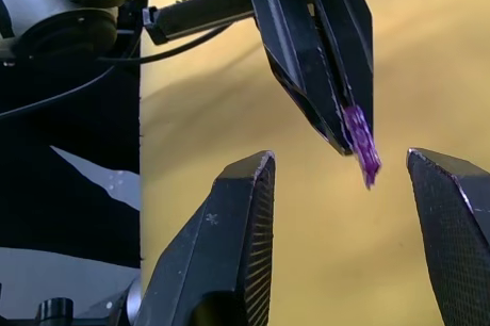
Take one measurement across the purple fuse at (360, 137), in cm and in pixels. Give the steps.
True size: about 2.0 cm
Edge pixels: (351, 107), (374, 180)
Apparent size = sqrt((374 - 351)^2 + (180 - 107)^2) = 77 px
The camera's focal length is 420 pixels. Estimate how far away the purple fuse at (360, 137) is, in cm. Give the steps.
Depth = focal length * true size / apparent size = 420 * 2.0 / 77 = 10.9 cm
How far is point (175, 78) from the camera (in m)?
0.385
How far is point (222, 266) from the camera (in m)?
0.061
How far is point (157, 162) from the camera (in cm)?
34.3
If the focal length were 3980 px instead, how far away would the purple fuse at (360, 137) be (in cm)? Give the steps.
Depth = focal length * true size / apparent size = 3980 * 2.0 / 77 = 103.4 cm
